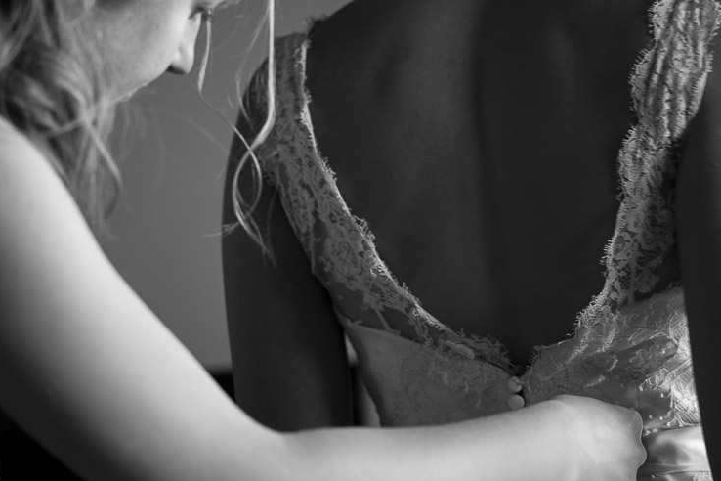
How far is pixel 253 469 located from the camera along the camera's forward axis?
64cm

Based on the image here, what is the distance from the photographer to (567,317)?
3.76 ft

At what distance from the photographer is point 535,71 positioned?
1103mm

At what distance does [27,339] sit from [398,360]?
68 cm

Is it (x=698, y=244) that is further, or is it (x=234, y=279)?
(x=234, y=279)

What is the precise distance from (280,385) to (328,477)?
26.1 inches

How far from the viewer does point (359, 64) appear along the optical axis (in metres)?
1.21

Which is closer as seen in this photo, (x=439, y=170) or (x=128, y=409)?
(x=128, y=409)

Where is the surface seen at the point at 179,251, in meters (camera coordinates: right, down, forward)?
(-0.49, 0.03, 3.03)

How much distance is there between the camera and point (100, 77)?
0.77 meters

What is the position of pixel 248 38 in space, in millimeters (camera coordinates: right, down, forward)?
(-298, -539, 2982)

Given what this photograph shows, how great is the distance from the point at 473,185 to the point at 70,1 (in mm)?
519

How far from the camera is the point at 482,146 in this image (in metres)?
1.14

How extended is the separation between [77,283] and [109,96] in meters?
0.22

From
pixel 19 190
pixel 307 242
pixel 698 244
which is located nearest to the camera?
pixel 19 190

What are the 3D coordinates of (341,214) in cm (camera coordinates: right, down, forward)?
(-2, -3, 122)

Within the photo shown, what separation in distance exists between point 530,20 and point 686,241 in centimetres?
27

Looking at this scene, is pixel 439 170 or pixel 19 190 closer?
pixel 19 190

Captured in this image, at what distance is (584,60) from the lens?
1.09 metres

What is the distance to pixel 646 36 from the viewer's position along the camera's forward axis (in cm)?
106

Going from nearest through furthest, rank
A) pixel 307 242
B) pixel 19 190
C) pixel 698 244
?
pixel 19 190, pixel 698 244, pixel 307 242

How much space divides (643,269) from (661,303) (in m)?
0.06

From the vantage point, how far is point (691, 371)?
119 centimetres
